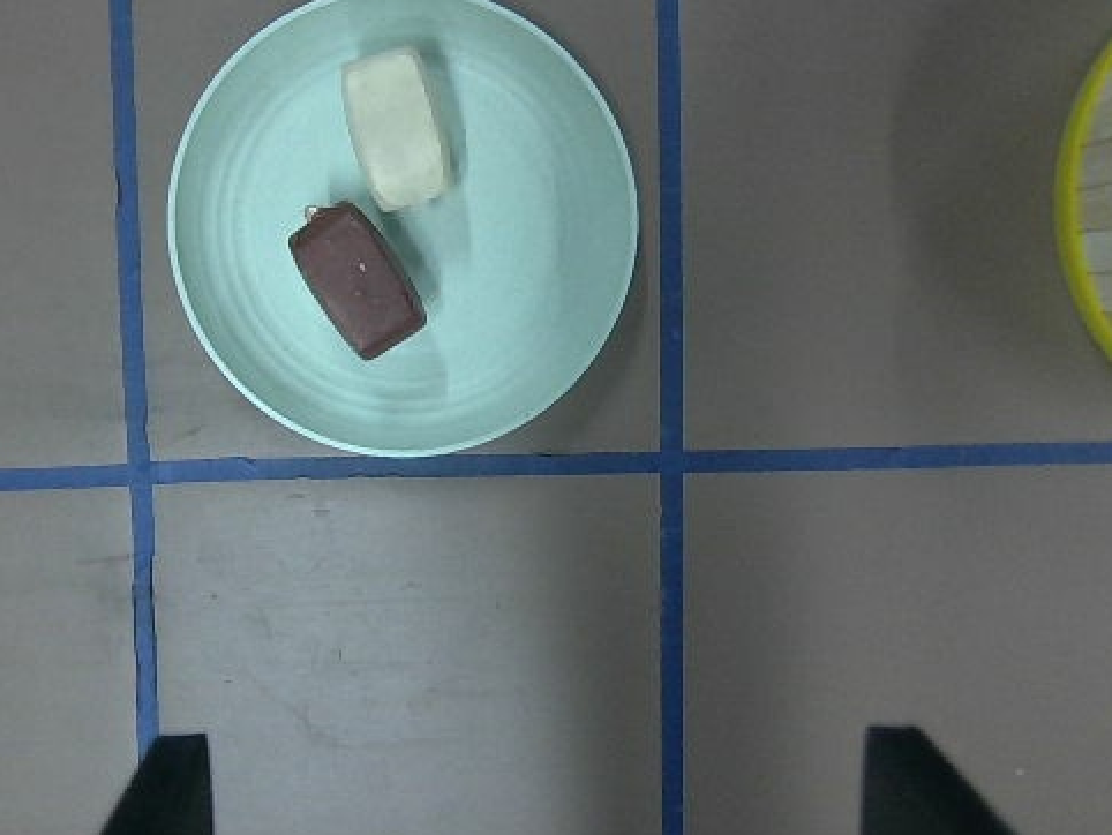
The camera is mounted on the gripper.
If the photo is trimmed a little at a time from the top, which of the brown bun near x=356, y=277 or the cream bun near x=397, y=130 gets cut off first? The cream bun
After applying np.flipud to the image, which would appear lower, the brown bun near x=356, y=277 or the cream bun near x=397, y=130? The cream bun
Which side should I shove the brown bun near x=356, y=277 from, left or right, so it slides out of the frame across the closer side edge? Right
